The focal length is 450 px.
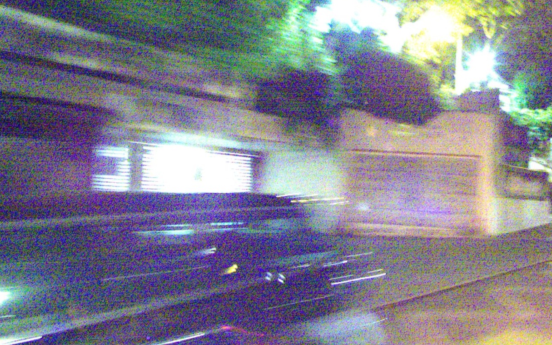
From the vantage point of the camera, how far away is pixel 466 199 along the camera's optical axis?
39.3 ft

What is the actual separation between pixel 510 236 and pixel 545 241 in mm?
816

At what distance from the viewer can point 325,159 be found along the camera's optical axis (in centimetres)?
1279

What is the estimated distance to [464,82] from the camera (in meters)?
22.2

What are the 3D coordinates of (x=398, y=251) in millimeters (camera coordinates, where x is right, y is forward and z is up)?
(2540, 9265, -1575)

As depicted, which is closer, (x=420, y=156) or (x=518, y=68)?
(x=420, y=156)

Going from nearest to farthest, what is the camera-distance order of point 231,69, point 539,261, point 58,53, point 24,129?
point 231,69, point 58,53, point 24,129, point 539,261

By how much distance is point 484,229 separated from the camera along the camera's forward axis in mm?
11720

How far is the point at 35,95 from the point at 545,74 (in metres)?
25.1

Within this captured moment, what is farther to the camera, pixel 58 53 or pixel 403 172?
pixel 403 172

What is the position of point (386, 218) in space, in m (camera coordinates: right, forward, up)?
(3.03, 12.18, -1.20)

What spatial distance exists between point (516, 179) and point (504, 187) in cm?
115

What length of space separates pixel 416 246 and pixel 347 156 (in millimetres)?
3140

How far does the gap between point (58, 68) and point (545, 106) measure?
22.3 m

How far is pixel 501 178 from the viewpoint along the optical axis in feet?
40.1

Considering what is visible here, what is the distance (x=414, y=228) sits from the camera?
1195 centimetres

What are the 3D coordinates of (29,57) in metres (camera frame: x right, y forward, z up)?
(-2.68, 4.99, 1.21)

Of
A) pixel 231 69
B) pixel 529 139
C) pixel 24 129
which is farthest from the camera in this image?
pixel 529 139

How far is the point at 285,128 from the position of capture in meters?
11.1

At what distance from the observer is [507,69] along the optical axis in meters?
32.0

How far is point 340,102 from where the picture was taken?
12.3 meters

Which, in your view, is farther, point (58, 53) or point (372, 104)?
point (372, 104)

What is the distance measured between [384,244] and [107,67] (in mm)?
7128
